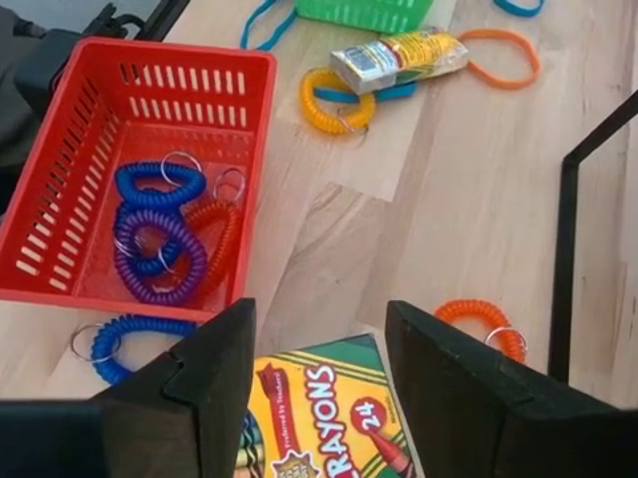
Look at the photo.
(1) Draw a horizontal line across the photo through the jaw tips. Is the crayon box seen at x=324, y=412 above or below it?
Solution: below
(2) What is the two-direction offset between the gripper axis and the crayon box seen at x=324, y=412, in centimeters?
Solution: right 1 cm, down 8 cm
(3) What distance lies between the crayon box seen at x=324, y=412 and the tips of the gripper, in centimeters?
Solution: 10 cm
